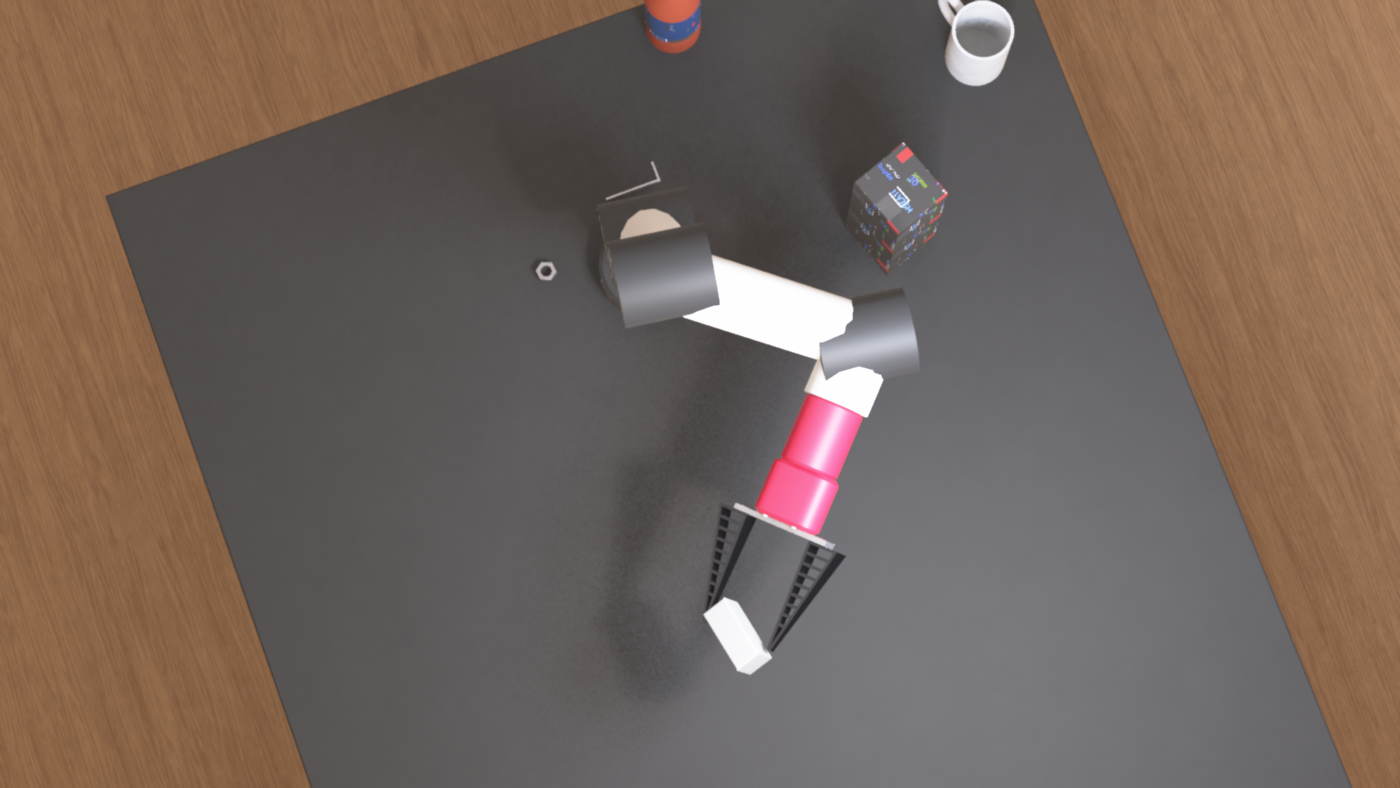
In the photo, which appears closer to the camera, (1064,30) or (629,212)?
(629,212)

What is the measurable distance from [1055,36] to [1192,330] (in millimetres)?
461

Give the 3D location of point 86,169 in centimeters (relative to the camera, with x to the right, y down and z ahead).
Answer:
(-86.2, -31.5, 439.2)

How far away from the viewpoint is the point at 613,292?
3362 millimetres

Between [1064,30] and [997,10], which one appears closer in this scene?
[997,10]

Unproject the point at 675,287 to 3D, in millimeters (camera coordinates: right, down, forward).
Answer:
(-23, -102, 2993)

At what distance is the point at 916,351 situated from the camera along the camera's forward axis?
120.63 inches

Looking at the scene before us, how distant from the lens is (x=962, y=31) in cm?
344.0

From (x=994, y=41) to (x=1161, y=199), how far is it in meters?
1.001

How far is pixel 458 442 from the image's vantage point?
337.0 cm

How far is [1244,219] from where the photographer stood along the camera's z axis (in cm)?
437.8

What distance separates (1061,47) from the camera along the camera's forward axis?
4.421 m

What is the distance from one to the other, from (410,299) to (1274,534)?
1.458 metres

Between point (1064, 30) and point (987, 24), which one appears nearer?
point (987, 24)

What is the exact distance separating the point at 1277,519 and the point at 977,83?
112.8 centimetres

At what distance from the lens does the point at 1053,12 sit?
14.534 ft

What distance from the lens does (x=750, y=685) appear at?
10.908 feet

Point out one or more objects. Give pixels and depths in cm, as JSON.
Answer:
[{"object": "hex key", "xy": [640, 186], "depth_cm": 341.5}, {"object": "box", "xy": [895, 208], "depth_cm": 319.9}]
